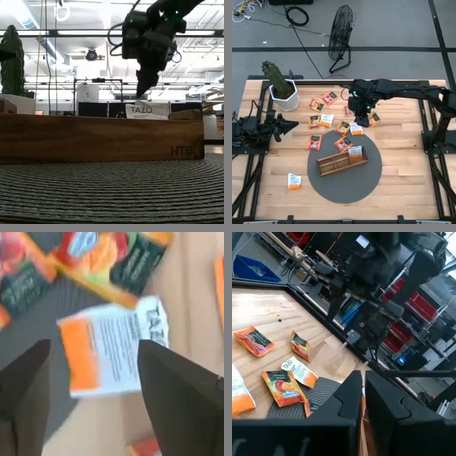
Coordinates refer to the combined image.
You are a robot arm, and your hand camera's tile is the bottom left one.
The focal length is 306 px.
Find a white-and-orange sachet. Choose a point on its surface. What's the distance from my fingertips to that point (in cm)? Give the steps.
Where the fingertips would meet: pixel (98, 352), depth ~ 10.9 cm
White-and-orange sachet: pixel (106, 348), depth ~ 22.3 cm
Forward = object depth - fingertip depth = 22.3 - 10.9 = 11.4 cm
Right of the fingertips ~ 1.7 cm
Down from the fingertips ~ 1.6 cm
Straight-line distance = sqrt(forward**2 + right**2 + down**2) = sqrt(11.4**2 + 1.7**2 + 1.6**2) = 11.6 cm
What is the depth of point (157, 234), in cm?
22.1
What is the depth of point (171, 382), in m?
0.08
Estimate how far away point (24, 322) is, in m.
0.24
